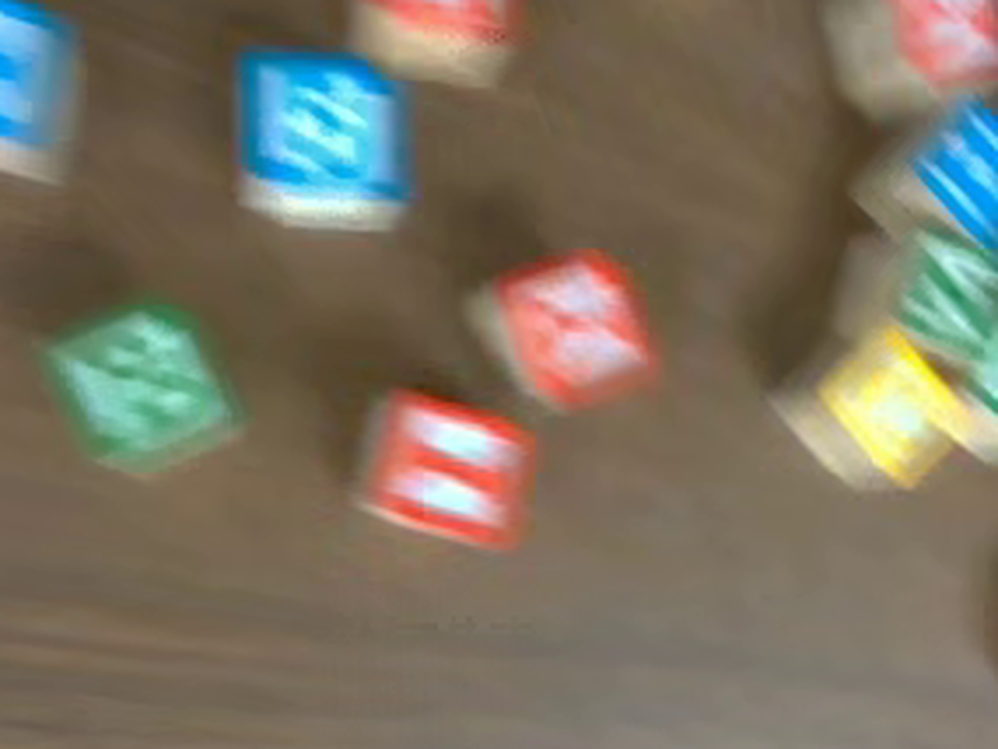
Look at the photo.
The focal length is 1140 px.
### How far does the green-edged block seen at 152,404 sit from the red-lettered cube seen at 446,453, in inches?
Around 2.8 in.

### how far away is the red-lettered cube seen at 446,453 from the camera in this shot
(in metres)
Around 0.281 m.

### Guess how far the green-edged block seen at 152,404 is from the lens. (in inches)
Around 10.4 in.

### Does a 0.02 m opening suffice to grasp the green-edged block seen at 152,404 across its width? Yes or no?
No.

